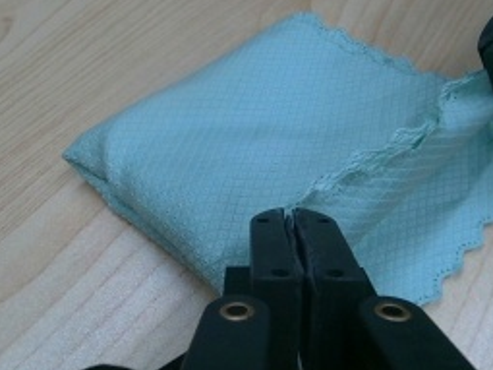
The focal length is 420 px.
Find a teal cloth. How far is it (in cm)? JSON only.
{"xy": [308, 124], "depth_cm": 15.7}
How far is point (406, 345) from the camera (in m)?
0.063
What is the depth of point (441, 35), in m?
0.196
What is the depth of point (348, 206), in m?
0.114
